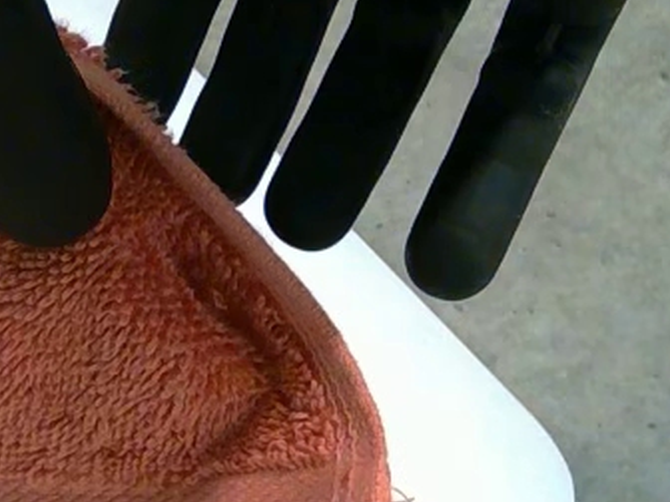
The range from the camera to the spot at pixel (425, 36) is 14 cm.
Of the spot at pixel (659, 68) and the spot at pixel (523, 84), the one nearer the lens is the spot at pixel (523, 84).
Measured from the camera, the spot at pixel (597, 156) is 64 cm away.
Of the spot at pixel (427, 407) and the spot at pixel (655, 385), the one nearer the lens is the spot at pixel (427, 407).
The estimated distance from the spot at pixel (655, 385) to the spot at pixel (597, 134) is 21 cm.
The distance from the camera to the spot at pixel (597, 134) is 63 cm.
